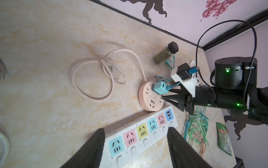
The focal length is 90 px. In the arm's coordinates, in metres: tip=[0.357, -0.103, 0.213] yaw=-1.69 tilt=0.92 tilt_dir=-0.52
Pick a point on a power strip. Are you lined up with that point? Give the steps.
Power strip: pixel (139, 133)
Spot straight below the gripper: (101, 123)
Error right in the image ~ 0.106 m
Error up in the image ~ -0.028 m
Image right, in the arm's axes = (cos(yaw), sin(yaw)) = (cos(-1.69), sin(-1.69)) = (-0.119, -0.993)
Image up, in the arm's axes = (-sin(yaw), cos(yaw)) = (0.993, -0.119)
Move = error right * image right + error up * image up = 0.106 * (-0.119, -0.993) + (-0.028) * (0.993, -0.119) = (-0.040, -0.102) m
New position = tip + move = (0.357, -0.103) + (-0.040, -0.102) = (0.317, -0.205) m
Distance to move = sqrt((-0.040)**2 + (-0.102)**2) = 0.110 m
Lined up (within 0.02 m)? 0.110 >= 0.02, so no
